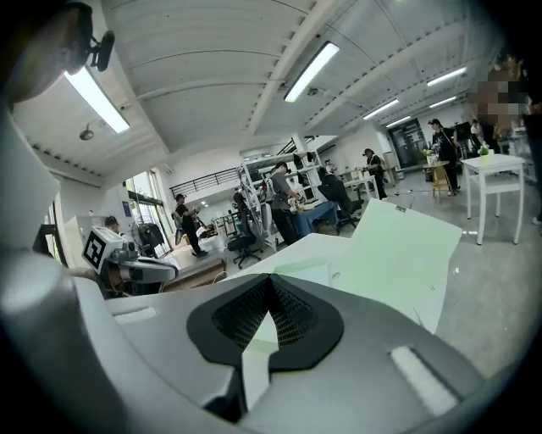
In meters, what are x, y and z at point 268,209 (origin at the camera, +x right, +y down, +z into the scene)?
(-0.048, -0.047, 2.016)

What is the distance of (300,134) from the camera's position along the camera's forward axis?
3.549m

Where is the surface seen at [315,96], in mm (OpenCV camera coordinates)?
(1023, -2687, 2260)

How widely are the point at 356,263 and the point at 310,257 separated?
0.695ft

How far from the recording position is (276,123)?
3.104 m

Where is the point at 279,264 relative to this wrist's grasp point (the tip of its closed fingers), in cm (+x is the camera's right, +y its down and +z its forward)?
(4.6, 20.1, 49.0)

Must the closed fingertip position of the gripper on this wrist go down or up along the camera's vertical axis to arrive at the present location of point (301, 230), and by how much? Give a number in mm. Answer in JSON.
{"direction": "down", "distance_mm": 252}

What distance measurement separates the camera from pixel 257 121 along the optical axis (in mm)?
2449

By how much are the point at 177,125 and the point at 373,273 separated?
3.091m

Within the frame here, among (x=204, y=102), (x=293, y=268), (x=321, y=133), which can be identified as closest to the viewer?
(x=293, y=268)

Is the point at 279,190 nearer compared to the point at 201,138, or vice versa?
the point at 279,190

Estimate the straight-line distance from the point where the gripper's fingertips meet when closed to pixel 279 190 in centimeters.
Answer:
197.1

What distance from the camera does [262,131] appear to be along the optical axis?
10.066 ft

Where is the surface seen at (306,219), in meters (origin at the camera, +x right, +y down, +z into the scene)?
(0.545, 0.097, 1.901)

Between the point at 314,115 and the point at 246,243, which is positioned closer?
the point at 246,243

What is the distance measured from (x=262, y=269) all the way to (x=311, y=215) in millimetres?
1483

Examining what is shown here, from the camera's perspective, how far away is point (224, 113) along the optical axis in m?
2.058

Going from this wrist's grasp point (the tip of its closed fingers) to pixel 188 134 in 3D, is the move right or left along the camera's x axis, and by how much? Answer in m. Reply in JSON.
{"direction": "left", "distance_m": 1.727}

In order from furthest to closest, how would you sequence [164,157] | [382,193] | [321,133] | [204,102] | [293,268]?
[321,133] > [382,193] > [164,157] > [204,102] > [293,268]

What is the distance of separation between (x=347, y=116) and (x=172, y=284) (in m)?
6.830

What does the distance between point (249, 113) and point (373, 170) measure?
342.3 centimetres

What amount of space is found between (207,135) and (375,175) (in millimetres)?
4397

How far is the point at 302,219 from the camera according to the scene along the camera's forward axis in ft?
6.565

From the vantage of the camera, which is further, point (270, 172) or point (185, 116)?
point (270, 172)

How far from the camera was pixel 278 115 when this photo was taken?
2771 mm

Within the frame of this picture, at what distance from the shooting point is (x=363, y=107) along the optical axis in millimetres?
2896

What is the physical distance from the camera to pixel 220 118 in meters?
2.159
